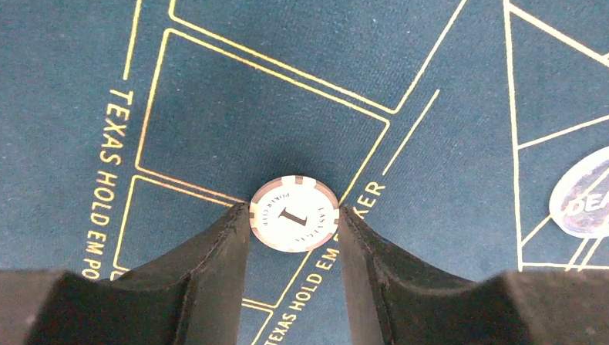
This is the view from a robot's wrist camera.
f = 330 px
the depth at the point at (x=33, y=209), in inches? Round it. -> 6 inches.
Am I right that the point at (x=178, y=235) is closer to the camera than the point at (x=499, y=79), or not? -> No.
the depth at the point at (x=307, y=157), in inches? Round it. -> 5 inches.
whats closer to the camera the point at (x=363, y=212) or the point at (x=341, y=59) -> The point at (x=341, y=59).
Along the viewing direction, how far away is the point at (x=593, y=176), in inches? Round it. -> 6 inches.
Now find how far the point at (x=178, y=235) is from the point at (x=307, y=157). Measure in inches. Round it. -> 3 inches.
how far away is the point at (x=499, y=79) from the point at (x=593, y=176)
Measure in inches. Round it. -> 3 inches.
